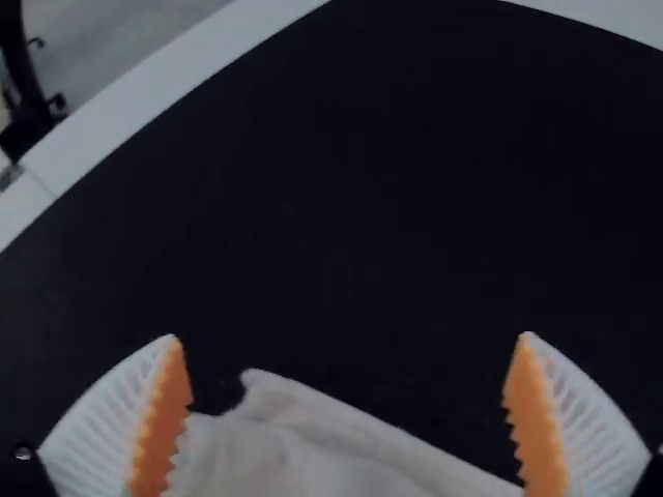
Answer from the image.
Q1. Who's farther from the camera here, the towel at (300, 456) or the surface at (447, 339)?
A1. The surface at (447, 339).

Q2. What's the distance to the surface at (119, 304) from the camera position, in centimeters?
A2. 41.2 centimeters.

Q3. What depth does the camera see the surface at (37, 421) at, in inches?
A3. 13.9 inches.

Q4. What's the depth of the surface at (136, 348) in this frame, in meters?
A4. 0.380 meters.

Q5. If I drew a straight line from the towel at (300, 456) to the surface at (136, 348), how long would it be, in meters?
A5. 0.169 meters.

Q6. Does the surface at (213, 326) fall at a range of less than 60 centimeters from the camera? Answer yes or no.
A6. Yes.

